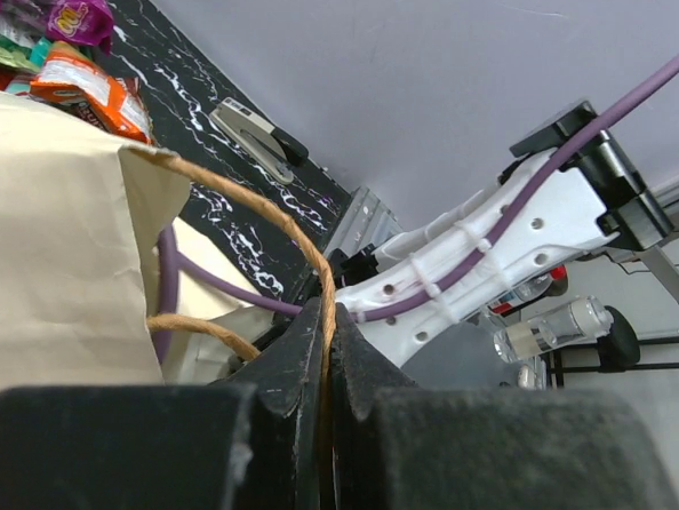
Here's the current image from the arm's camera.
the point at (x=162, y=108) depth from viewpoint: 59.1 centimetres.
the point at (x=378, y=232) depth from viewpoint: 79.7 centimetres.
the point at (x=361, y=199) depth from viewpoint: 80.8 centimetres.
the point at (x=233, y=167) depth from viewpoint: 63.0 centimetres.
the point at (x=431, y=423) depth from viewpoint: 3.2 centimetres.
